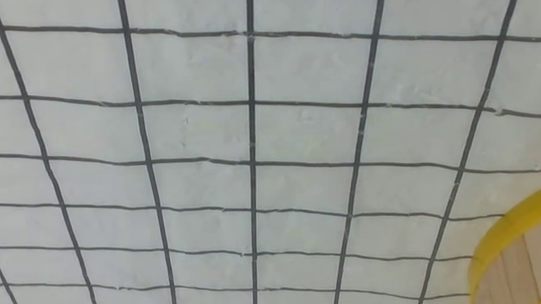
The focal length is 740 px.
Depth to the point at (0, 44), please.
0.288 m
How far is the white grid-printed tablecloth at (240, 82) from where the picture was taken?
0.301 m
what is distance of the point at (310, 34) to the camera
0.280 m
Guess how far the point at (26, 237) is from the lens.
0.395 m
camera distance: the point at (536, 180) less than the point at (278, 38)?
no
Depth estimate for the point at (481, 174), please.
0.343 m
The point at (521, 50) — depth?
0.284 m
